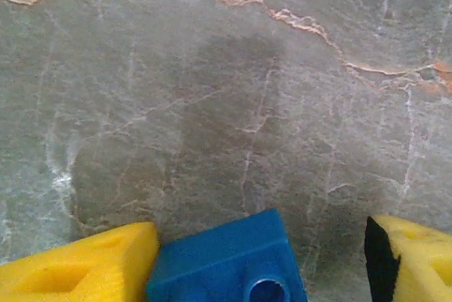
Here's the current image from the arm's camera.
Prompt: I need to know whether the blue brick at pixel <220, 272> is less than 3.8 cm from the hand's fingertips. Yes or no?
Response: Yes.

